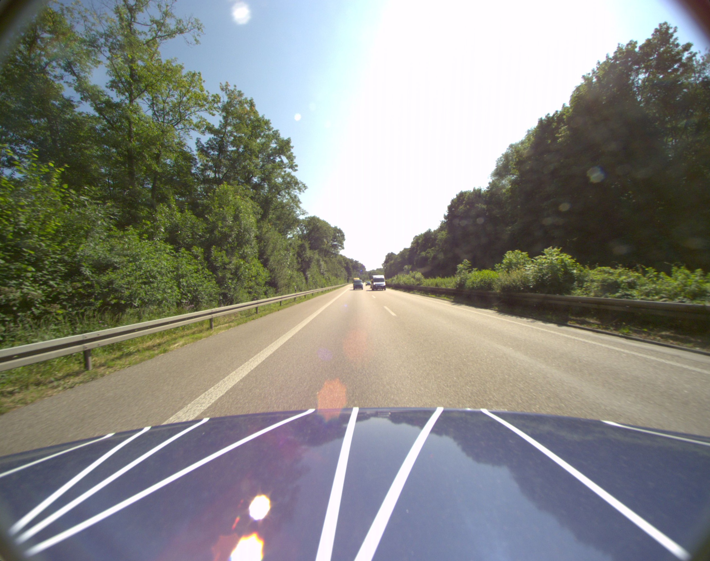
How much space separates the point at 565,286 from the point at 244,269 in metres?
16.0

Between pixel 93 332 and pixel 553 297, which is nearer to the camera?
pixel 93 332

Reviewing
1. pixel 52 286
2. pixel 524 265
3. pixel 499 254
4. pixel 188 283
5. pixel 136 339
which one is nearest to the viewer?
pixel 136 339

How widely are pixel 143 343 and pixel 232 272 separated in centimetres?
804

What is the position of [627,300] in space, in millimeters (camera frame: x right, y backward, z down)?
(7206, -6626, 445)

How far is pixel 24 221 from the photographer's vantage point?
5.94 metres

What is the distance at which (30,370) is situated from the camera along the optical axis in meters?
3.82

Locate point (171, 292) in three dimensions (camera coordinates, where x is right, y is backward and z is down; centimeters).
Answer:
(-727, -981, 38)

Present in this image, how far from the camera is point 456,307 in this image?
14.0m

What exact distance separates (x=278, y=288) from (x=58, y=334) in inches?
658

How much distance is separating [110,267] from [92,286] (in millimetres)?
767

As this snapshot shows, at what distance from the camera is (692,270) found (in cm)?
1777

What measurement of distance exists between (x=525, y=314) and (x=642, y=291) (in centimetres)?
332

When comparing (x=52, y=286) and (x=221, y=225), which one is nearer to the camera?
(x=52, y=286)

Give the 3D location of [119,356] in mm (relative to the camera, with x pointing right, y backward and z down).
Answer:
(-6201, -6527, 1903)

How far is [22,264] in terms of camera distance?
5.93 m

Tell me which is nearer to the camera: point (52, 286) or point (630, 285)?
point (52, 286)

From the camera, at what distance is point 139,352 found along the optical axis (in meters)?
6.38

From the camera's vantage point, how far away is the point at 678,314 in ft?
17.2

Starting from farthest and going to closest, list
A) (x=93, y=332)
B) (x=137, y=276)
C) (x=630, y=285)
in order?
(x=137, y=276) > (x=630, y=285) > (x=93, y=332)

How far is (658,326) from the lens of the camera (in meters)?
5.81

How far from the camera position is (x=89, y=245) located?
765 cm

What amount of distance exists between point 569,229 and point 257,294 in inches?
1206
